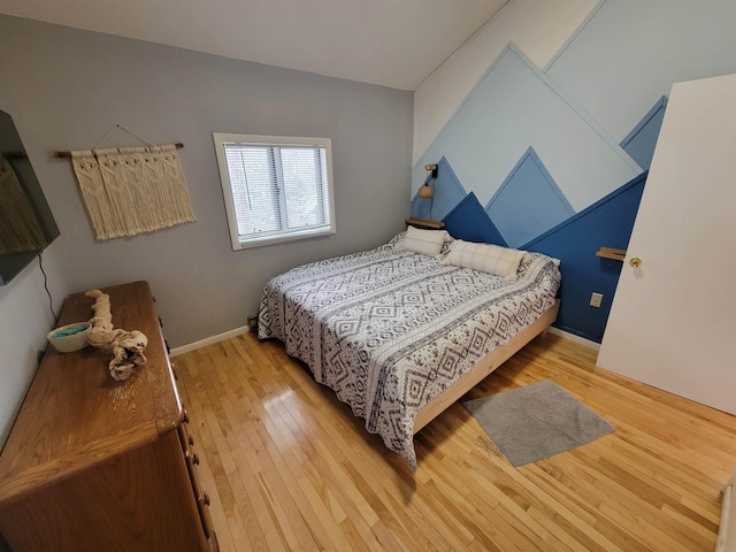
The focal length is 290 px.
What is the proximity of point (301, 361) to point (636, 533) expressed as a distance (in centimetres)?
207

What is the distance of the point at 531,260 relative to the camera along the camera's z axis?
2541 mm

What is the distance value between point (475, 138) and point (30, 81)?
127 inches

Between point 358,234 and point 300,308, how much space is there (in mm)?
1485

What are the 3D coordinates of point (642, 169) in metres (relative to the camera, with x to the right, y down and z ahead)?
(1.92, -0.74, 2.04)

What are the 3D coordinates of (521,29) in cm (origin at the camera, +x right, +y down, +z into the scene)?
(126, -203, 240)

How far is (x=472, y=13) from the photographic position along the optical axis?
2.46 m

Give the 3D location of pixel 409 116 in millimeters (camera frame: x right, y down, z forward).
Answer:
(486, -1845, 3385)

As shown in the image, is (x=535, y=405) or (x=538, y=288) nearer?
(x=535, y=405)

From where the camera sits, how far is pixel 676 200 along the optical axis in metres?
1.72

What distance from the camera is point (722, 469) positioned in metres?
1.47

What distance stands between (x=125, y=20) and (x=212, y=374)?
91.7 inches

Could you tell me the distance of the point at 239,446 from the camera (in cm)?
166

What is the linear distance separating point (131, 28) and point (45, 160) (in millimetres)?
950

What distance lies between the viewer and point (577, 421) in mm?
1771

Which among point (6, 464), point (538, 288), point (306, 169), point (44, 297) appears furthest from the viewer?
point (306, 169)

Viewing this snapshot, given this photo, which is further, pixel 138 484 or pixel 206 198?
pixel 206 198

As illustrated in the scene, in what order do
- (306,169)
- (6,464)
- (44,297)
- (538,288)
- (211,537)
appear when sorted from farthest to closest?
(306,169) > (538,288) > (44,297) > (211,537) > (6,464)

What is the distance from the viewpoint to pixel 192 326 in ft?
8.16

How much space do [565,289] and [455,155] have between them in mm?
1684

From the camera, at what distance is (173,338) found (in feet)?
7.94

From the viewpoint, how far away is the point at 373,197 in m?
3.33

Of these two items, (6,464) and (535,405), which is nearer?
(6,464)
